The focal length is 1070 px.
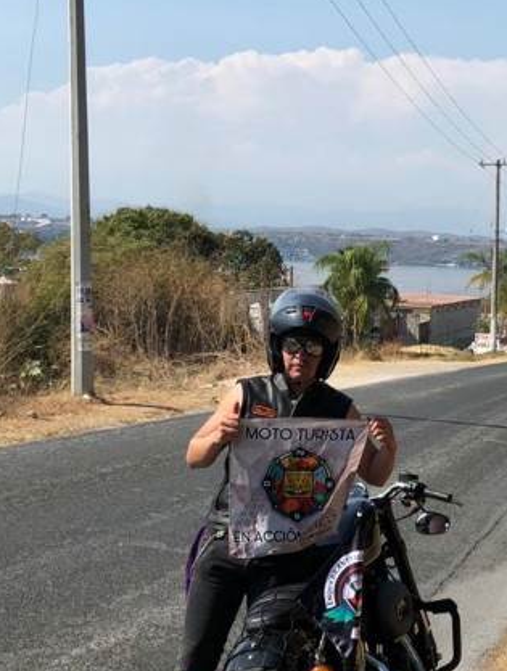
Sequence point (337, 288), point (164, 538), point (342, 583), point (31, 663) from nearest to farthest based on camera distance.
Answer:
point (342, 583) < point (31, 663) < point (164, 538) < point (337, 288)

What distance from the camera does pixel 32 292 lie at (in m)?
21.0

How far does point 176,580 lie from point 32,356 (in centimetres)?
1490

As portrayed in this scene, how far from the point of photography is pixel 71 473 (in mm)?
10446

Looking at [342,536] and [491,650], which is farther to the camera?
[491,650]

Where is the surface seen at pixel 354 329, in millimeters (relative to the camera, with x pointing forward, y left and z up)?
(45151, -4328, 287)

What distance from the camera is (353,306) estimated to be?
151 feet

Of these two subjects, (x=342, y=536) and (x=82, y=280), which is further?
(x=82, y=280)

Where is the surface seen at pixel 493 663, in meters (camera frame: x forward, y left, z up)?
(5.81, -1.31, -1.78)

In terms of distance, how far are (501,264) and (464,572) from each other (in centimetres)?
7053

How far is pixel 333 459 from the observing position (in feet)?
12.0

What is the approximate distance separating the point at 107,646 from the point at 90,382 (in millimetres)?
11628

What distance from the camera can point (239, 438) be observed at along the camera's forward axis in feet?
12.0

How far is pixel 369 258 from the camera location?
48116 mm

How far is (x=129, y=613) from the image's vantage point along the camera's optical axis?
6317 millimetres

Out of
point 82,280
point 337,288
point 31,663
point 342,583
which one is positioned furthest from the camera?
point 337,288

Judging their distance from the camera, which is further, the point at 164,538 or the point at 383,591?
the point at 164,538

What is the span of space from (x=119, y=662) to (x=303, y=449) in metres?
2.43

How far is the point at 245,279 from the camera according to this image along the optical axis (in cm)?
3307

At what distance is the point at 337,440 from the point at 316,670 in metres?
0.79

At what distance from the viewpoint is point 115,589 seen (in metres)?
6.76

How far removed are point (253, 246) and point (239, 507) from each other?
246ft

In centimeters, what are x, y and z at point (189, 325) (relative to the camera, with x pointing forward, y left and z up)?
(2752, 161, 27)
